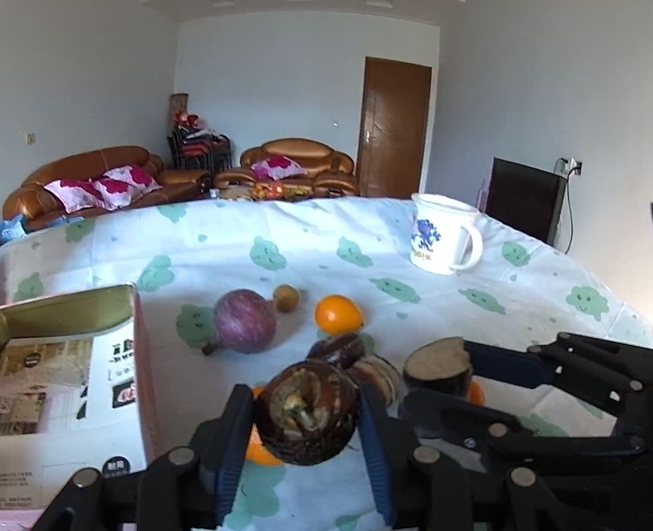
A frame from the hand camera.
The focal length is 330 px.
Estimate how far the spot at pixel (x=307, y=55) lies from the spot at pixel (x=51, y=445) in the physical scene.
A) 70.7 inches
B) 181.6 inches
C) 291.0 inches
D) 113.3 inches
B)
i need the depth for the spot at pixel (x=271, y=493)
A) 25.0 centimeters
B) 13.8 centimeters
B)
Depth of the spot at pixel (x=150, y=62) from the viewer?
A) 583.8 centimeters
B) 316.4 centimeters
B)
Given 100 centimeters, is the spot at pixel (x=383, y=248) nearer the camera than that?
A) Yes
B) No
A)
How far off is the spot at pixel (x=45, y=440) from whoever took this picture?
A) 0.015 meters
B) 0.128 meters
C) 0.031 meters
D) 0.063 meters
B)
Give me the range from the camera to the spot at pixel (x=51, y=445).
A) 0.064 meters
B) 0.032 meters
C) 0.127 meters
C)
